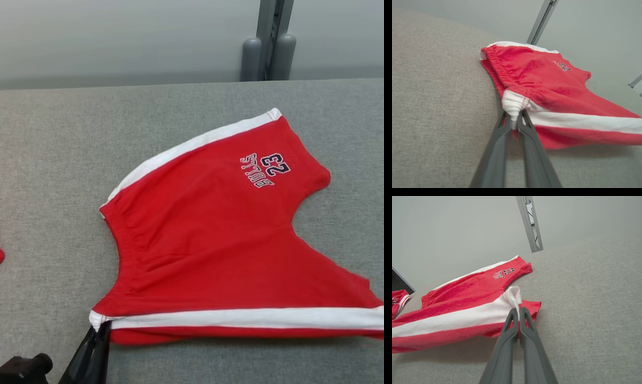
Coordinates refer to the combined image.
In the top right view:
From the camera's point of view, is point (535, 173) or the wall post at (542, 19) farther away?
The wall post at (542, 19)
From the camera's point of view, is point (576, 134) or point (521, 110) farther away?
Point (576, 134)
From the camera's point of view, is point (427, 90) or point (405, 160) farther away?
Point (427, 90)
